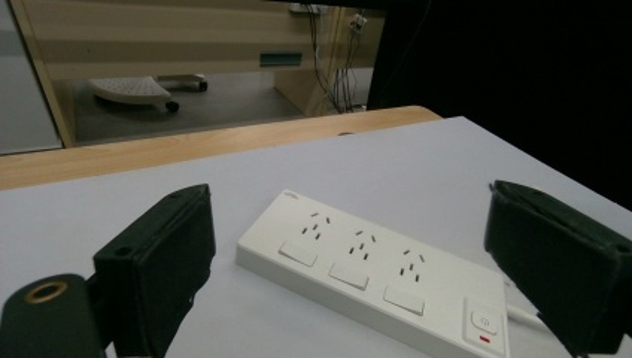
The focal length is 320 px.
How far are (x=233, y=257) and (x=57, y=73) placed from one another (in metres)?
1.257

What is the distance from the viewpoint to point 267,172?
384 mm

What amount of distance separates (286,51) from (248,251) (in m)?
1.421

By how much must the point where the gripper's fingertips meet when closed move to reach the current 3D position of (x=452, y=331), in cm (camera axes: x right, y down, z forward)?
(8.6, 10.0, 11.2)

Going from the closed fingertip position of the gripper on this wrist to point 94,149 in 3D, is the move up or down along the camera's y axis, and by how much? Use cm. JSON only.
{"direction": "up", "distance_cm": 4.4}

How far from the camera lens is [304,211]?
11.93 inches

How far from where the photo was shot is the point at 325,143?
1.507 ft

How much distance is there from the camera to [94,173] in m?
0.363

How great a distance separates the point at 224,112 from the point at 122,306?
6.110 feet

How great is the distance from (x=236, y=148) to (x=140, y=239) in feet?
1.313

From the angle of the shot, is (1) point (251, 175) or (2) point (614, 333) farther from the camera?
(1) point (251, 175)

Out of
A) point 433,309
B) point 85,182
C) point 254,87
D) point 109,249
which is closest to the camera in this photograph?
point 109,249

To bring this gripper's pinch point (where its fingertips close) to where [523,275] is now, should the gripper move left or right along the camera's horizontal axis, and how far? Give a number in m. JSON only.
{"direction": "right", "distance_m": 0.042}

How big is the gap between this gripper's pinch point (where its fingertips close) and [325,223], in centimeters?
18.4

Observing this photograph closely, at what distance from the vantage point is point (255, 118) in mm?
1820

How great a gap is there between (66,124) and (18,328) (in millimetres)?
1516

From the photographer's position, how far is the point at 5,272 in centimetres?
23.6

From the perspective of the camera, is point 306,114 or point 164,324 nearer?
point 164,324

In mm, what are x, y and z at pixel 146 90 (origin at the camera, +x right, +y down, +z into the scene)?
(-854, -448, 1620)

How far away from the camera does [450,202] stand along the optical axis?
15.47 inches

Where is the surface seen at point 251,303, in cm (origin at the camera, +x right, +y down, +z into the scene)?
(-5.0, 9.5, 24.7)

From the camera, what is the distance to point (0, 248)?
0.823 ft

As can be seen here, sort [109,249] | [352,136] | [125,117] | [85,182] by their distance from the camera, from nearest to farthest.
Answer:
[109,249], [85,182], [352,136], [125,117]

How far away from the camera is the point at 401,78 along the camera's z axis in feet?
4.781

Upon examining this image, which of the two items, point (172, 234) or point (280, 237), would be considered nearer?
point (172, 234)

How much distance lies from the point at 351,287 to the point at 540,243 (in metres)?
0.183

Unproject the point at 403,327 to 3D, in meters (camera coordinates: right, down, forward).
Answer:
(0.062, 0.106, 0.232)
